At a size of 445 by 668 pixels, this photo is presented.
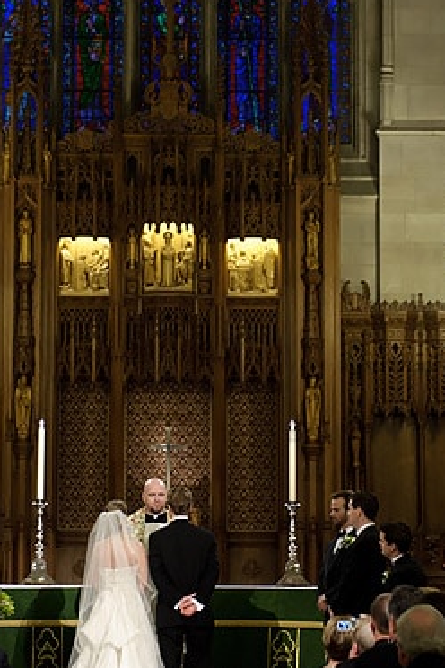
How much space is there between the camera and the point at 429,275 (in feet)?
85.6

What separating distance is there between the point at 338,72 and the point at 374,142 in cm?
102

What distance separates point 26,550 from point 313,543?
2.93m

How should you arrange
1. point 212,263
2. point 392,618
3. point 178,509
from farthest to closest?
point 212,263
point 178,509
point 392,618

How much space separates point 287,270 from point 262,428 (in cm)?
170

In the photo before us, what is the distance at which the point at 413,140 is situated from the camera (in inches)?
1039

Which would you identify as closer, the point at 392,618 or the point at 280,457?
the point at 392,618

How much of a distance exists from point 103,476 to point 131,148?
11.4ft

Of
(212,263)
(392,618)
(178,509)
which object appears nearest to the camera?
(392,618)

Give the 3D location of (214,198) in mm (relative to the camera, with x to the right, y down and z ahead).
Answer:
(-84, -1414, 24541)

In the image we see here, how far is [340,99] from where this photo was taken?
26959 mm

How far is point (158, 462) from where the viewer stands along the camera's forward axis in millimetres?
24804

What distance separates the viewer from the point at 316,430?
24.3 meters

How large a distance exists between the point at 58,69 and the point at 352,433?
18.5ft

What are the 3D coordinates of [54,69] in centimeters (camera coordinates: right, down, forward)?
(-193, -304, 2690)

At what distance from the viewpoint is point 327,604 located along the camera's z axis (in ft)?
44.7

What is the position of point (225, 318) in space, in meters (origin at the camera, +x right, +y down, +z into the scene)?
(0.03, -0.16, 24.61)

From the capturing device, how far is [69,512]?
24891mm

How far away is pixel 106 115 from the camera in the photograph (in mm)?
26789

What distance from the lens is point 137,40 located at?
26.9 m

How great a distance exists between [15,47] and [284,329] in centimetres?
414

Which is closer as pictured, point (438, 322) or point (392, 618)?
point (392, 618)
